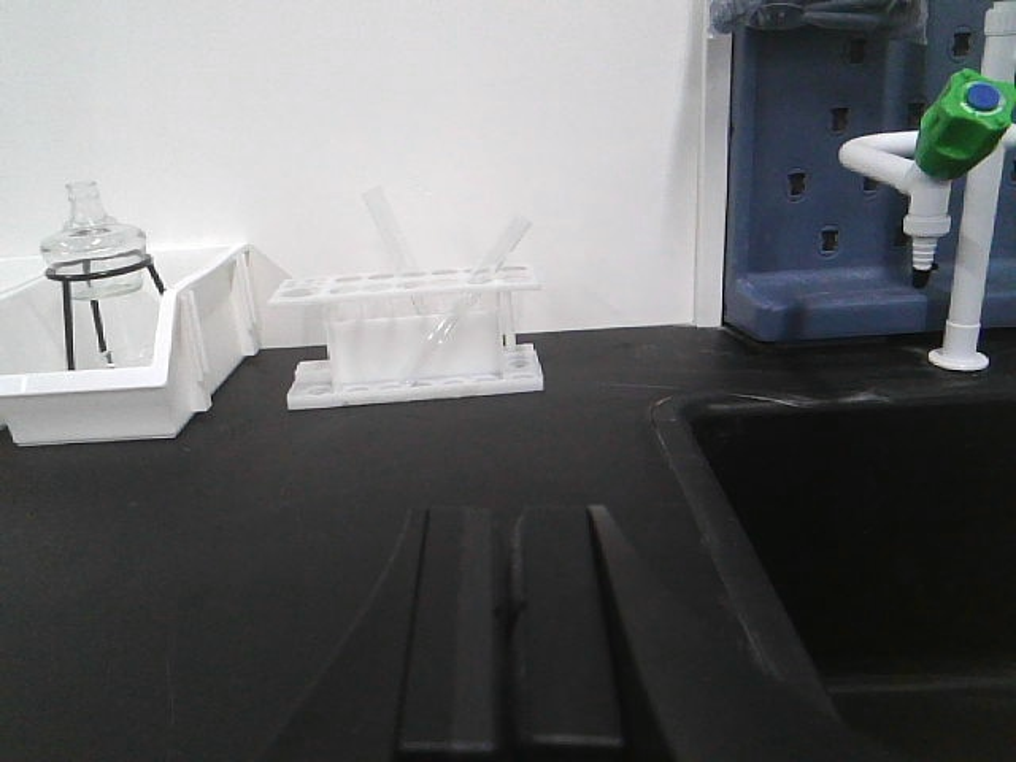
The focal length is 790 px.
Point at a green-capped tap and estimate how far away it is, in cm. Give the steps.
Pixel: (961, 127)
Edges: (933, 102), (994, 148)
Span in the image = sqrt((994 - 933)^2 + (148 - 102)^2) = 76 px
True span ≈ 4.1 cm
Distance = focal length * true span / span in the image = 790 * 4.1 / 76 = 42.6 cm
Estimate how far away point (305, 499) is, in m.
0.529
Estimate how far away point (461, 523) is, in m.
0.108
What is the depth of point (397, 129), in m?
0.761
